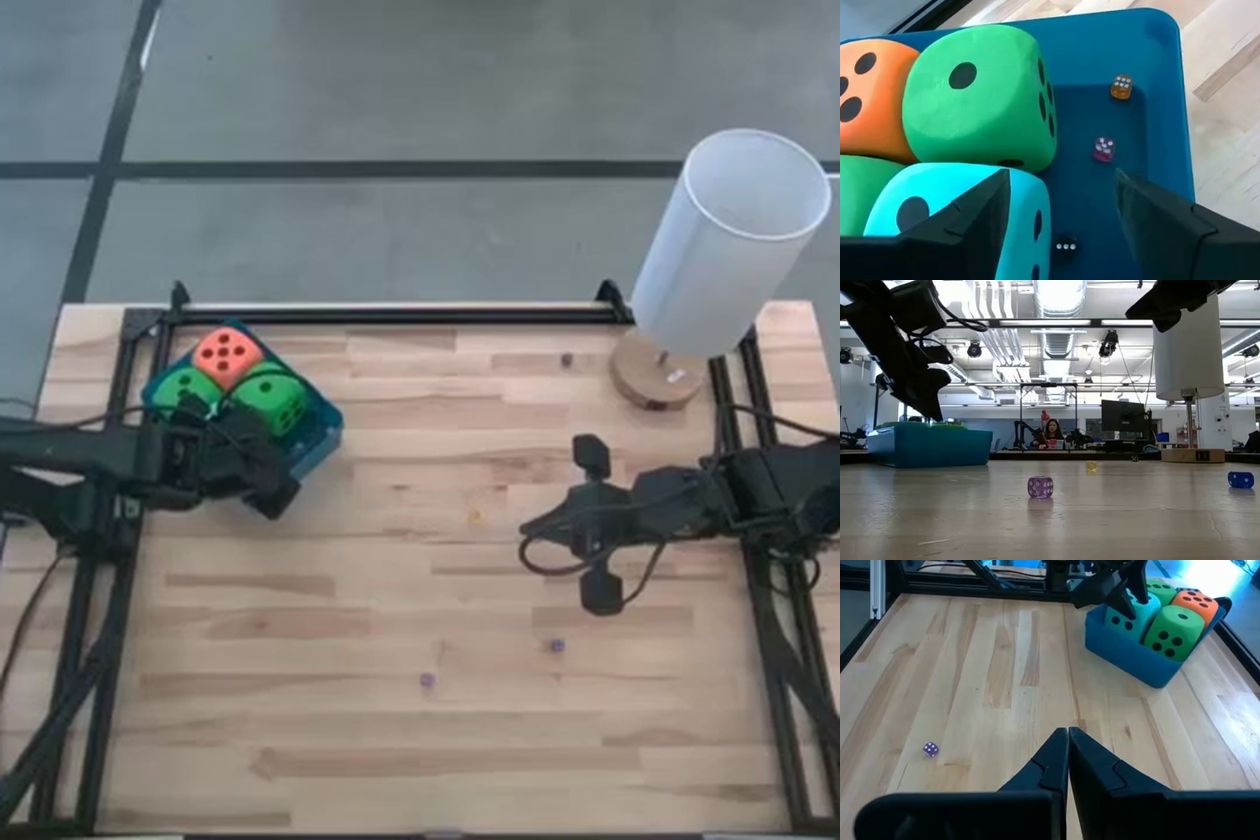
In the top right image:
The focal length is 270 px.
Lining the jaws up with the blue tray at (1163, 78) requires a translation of 6.9 centimeters right and 2.8 centimeters up.
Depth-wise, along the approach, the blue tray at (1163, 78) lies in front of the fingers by 7.7 centimeters.
